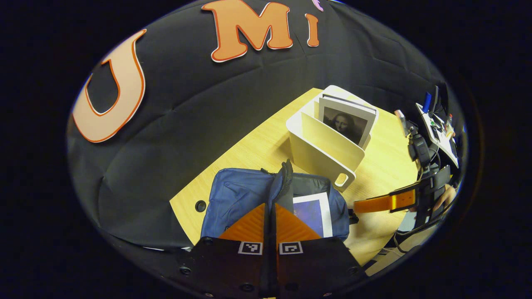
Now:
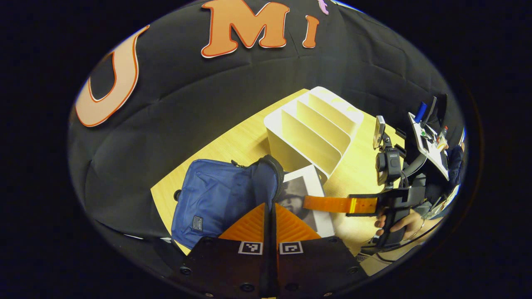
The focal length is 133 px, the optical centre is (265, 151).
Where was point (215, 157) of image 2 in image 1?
[237, 165]
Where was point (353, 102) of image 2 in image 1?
[361, 97]
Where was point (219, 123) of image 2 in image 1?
[235, 129]
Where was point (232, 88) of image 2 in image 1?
[246, 93]
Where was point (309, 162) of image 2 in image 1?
[334, 162]
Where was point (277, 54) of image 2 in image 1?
[285, 54]
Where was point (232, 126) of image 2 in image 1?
[249, 132]
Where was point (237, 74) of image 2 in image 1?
[249, 78]
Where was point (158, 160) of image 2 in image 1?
[176, 171]
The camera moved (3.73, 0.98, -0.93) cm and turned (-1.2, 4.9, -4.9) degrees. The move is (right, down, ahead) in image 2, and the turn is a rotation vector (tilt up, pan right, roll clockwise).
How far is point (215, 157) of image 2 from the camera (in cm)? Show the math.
Match in image 1: (237, 165)
Lens distortion: small
Corrected for the turn = (237, 165) rotated by (1.2, -4.9, 4.9) degrees = (224, 159)
Parallax in x = 224 − 215 = 9 px, too small to triangulate
Depth ≈ 51.0 cm
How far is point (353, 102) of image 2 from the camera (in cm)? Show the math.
Match in image 1: (361, 97)
Lens distortion: too large to triangulate
Depth ≈ 97.1 cm
